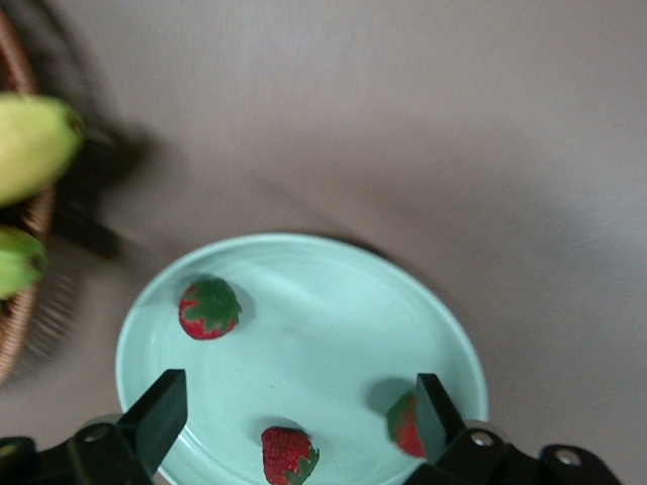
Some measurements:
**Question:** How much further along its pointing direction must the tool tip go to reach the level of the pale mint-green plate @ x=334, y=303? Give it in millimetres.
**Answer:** Around 47mm forward.

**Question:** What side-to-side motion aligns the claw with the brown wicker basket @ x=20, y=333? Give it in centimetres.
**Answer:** Looks like 15.3cm to the left.

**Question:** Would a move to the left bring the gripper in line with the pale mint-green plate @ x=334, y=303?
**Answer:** No.

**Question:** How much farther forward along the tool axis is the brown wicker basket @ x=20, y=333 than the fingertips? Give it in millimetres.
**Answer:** I'd say 44mm.

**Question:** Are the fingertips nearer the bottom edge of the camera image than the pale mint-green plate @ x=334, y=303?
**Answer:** Yes.

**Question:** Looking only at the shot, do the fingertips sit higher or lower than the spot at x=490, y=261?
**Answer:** In the shot, the fingertips appear lower than the spot at x=490, y=261.

